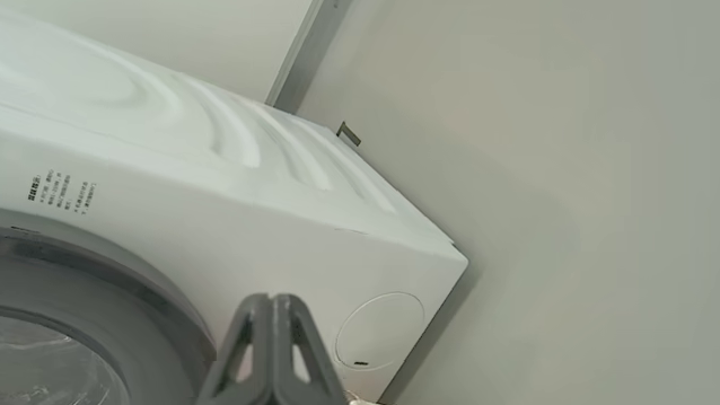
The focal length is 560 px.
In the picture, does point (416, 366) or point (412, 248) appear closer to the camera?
point (412, 248)

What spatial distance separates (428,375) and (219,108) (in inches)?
16.36

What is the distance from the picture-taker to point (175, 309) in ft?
1.343

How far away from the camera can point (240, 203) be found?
1.466 feet

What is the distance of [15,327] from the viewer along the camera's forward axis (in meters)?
0.416

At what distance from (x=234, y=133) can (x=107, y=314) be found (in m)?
0.281

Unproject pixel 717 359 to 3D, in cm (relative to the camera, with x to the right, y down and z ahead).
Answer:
(26.2, 11.7, 44.3)

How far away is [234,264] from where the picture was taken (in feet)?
1.515

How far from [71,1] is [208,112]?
0.384 metres

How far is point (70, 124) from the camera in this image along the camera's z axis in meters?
0.403

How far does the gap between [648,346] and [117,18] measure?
842 mm

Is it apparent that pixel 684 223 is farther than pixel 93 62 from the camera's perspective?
No

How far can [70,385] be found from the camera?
1.605 feet

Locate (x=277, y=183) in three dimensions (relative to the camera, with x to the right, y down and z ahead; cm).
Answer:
(-7.9, -1.9, 52.8)

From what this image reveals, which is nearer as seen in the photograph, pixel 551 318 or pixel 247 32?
pixel 551 318

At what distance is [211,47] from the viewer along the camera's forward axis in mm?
956

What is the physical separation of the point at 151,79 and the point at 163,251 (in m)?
0.321

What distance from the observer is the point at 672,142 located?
1.810 feet

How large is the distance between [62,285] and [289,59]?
0.713 metres

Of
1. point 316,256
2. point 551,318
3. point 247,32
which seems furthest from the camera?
point 247,32

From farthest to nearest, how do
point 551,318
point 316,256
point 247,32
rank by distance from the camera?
point 247,32 → point 551,318 → point 316,256

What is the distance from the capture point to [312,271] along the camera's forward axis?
49.2cm

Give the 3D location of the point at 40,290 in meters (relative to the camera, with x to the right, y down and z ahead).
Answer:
(-0.239, 0.062, 0.376)
